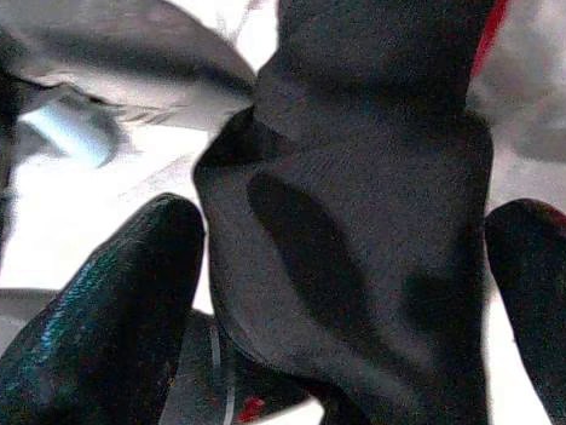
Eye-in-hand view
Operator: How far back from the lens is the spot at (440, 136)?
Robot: 10.9 centimetres or so.
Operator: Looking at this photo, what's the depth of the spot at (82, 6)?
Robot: The spot at (82, 6) sits about 33.1 centimetres away.
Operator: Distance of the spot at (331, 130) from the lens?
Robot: That's 11.6 centimetres.
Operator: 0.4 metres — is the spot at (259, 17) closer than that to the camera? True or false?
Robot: false
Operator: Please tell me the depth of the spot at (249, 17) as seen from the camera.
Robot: Estimated at 105.7 centimetres.
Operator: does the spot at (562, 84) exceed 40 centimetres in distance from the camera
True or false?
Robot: true
